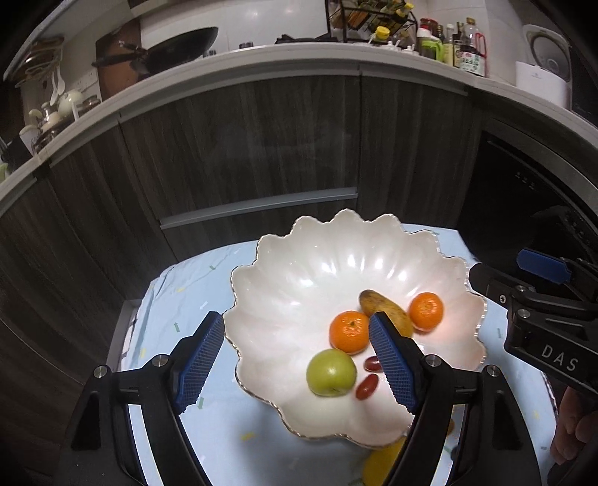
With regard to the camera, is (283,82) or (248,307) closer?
(248,307)

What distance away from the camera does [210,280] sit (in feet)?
1.068

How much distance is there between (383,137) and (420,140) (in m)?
0.120

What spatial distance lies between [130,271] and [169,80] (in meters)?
0.666

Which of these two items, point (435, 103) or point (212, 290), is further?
point (435, 103)

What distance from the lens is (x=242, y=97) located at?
1.318ft

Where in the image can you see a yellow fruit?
[381,464]

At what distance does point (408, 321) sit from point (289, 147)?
455 mm

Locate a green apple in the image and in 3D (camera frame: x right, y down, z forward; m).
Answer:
[331, 373], at (0.030, 0.102, 0.179)

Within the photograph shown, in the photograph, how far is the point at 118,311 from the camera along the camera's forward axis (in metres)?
0.740

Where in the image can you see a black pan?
(176, 49)

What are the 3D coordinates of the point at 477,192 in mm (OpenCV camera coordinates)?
(566, -195, 536)

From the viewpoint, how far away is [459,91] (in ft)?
1.286

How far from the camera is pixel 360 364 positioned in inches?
8.76

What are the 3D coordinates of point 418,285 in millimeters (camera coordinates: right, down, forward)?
(162, 41, 273)

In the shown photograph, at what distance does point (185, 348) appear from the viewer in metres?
0.079

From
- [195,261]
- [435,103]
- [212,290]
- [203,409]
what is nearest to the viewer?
[203,409]

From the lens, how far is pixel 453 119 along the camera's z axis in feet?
1.489

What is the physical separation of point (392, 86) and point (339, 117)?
161 millimetres

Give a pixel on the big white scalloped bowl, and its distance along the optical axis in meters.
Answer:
(310, 269), 0.308 meters

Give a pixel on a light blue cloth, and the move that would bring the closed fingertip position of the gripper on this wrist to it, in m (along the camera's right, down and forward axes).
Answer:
[179, 299], offset (-0.171, 0.031, 0.171)

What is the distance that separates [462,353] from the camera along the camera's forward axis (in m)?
0.172
